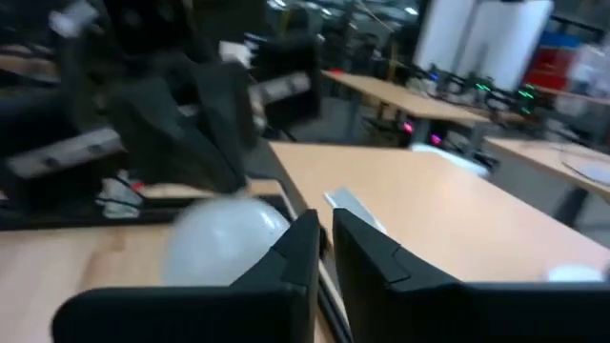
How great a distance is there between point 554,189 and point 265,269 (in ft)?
13.12

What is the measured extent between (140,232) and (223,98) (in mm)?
490

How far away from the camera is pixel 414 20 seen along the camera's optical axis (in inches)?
170.26

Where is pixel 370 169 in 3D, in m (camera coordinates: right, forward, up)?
(0.216, 1.009, -0.002)

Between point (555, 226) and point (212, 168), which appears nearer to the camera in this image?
point (212, 168)

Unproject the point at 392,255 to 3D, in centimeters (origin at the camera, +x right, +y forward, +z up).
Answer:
(2.0, 7.1, -2.0)

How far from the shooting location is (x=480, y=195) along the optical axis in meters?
0.96

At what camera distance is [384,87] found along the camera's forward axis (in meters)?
3.23

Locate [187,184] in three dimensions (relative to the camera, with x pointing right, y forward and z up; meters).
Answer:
(-0.061, 0.163, -0.008)

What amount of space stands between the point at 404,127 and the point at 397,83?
59.4cm

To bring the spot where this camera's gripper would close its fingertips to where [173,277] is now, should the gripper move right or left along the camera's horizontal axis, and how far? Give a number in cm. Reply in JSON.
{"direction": "left", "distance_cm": 5.9}

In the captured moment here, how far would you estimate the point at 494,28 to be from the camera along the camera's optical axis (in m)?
3.95

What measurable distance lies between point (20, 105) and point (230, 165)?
10.6cm

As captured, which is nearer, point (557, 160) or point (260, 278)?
point (260, 278)

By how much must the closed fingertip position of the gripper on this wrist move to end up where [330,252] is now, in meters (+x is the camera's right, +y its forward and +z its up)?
(0.040, 0.486, -0.142)

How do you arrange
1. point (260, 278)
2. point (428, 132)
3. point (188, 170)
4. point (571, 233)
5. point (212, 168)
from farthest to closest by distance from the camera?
point (428, 132)
point (571, 233)
point (188, 170)
point (212, 168)
point (260, 278)

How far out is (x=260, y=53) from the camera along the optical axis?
200 millimetres

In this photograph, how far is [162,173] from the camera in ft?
0.56

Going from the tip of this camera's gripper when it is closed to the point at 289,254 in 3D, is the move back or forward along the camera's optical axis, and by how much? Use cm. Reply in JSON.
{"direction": "back", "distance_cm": 3.8}

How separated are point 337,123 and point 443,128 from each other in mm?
1407

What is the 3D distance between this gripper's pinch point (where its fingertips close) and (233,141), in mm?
58

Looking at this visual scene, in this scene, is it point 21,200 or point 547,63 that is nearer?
point 21,200

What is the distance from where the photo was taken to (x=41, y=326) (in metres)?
0.37

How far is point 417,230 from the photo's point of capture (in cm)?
70.8

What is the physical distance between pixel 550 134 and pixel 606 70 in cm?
94.1

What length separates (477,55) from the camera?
4.05 metres

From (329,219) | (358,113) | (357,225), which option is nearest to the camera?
(357,225)
